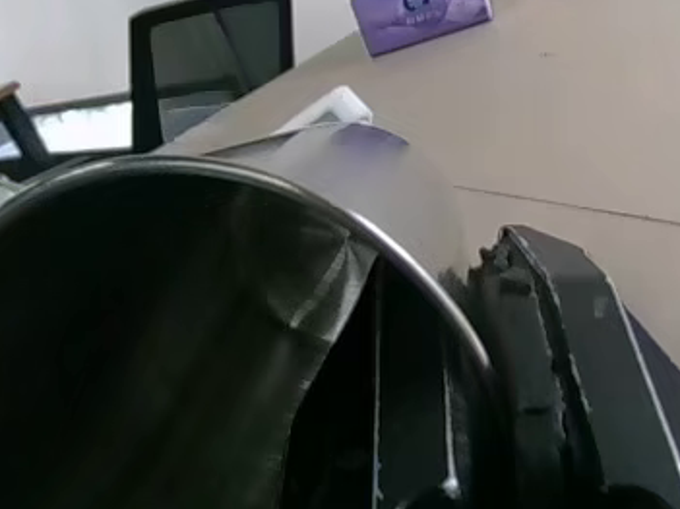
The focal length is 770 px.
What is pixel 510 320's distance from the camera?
7.1 centimetres

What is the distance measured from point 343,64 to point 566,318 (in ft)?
2.299

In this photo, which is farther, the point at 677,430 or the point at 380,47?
the point at 380,47

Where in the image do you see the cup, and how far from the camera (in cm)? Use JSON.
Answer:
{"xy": [140, 388], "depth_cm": 11.5}

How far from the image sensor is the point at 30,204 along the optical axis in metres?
0.070

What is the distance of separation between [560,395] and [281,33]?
1.068 m

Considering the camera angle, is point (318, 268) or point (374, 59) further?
point (374, 59)

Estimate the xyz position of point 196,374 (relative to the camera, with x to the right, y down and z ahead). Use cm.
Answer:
(-2.2, 1.9, 12.3)

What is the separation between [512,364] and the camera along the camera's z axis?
0.217 ft

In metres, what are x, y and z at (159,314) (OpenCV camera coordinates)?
(-0.028, 0.009, 0.120)

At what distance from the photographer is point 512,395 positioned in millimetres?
64

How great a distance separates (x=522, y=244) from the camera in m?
0.083

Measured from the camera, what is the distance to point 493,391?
0.066 metres

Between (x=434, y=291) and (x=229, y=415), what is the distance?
0.208 feet

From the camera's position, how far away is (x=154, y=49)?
46.95 inches

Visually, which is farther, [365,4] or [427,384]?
[365,4]

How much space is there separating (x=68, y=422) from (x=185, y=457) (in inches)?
0.73

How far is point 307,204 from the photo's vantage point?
0.065 metres
